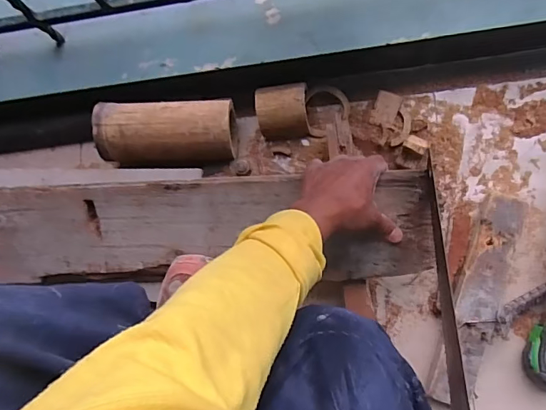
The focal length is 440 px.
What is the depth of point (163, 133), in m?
0.621
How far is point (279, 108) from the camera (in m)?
0.654
